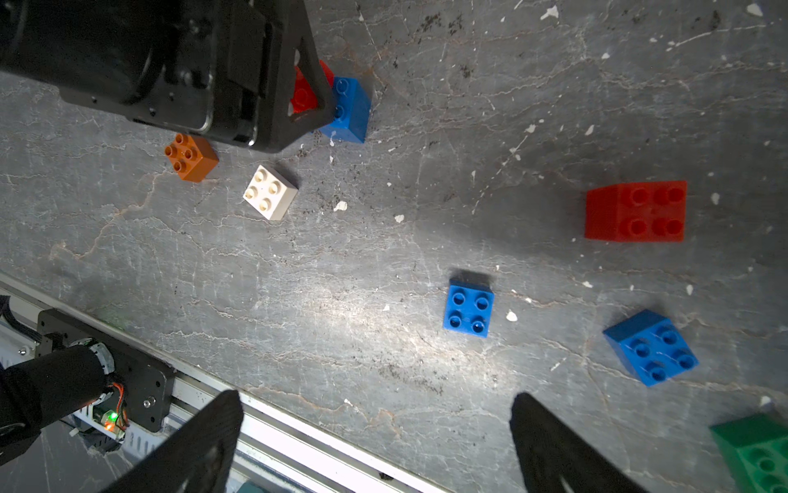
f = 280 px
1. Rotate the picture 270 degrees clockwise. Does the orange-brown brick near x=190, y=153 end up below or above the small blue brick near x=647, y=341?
below
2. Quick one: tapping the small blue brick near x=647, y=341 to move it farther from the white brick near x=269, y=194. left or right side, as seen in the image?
left
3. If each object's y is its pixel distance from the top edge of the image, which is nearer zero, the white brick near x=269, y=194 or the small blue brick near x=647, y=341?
the white brick
